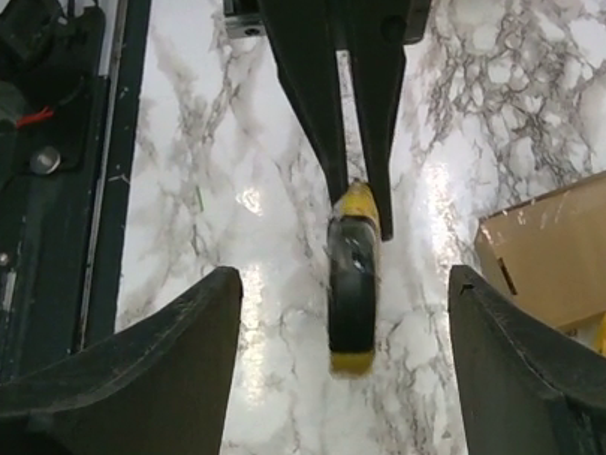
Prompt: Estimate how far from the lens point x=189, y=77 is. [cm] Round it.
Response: 61 cm

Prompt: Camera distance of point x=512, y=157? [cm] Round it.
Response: 51 cm

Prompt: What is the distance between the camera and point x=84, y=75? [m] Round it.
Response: 0.62 m

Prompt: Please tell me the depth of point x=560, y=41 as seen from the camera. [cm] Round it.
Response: 54 cm

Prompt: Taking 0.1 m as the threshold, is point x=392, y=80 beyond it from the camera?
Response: yes

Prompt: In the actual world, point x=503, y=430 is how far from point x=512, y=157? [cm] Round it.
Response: 46 cm

